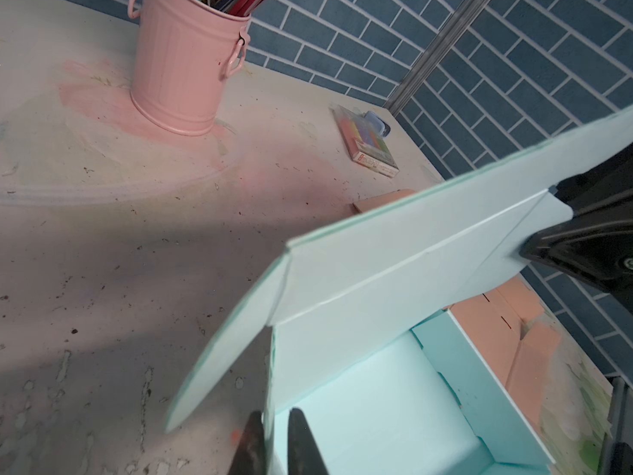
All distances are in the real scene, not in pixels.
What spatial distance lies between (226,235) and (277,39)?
18.05 inches

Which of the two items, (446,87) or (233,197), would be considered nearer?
(233,197)

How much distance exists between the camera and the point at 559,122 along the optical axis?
67.3 centimetres

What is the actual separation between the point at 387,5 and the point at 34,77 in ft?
2.099

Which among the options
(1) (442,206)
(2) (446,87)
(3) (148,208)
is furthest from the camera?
(2) (446,87)

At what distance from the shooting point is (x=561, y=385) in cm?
48.2

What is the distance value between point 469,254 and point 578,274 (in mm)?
94

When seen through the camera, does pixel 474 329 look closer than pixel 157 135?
No

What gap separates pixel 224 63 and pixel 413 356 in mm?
314

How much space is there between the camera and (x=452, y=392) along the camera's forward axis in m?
0.268

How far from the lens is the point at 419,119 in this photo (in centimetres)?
86.7

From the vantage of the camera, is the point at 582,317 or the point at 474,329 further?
the point at 582,317

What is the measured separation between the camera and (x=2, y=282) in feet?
0.481

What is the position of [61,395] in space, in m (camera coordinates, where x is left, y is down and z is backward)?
(0.140, 0.081, -0.135)

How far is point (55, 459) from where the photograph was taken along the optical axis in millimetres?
121

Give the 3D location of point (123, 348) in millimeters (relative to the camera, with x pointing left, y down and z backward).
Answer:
(123, 66, -165)

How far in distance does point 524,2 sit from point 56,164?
89.3cm

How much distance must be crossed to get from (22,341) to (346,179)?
41.6 cm

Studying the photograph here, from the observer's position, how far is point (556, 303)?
701 millimetres

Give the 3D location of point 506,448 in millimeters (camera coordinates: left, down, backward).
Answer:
(-144, 153, -238)

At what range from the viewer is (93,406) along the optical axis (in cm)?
14.1

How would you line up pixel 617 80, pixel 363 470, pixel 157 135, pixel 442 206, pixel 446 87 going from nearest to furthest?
pixel 442 206, pixel 363 470, pixel 157 135, pixel 617 80, pixel 446 87

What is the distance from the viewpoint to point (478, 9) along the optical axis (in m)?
0.753
